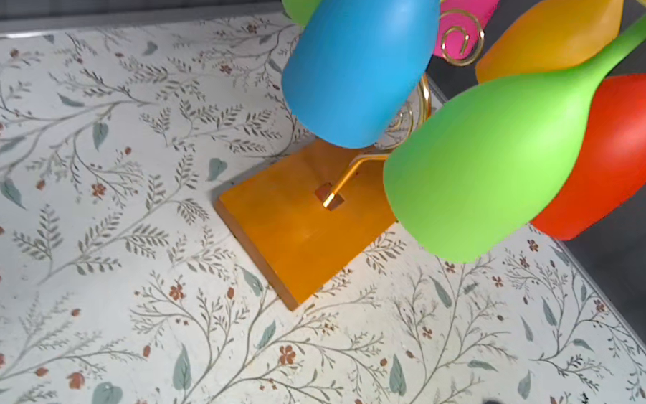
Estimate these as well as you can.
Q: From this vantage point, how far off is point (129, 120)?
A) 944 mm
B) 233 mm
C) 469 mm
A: C
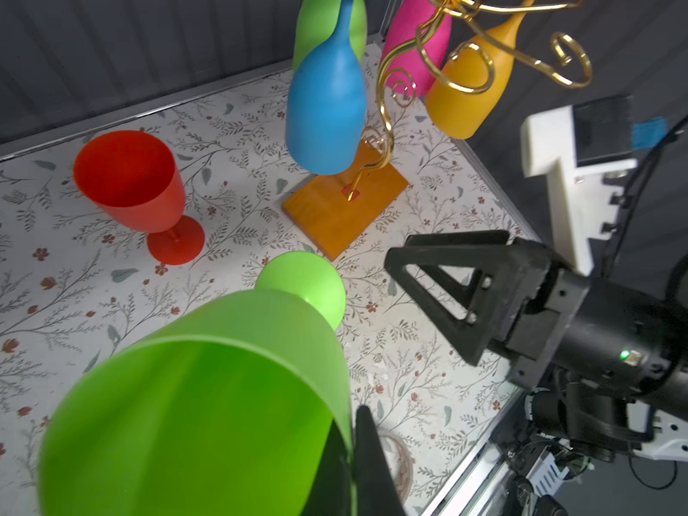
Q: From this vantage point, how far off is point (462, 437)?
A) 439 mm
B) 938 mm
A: A
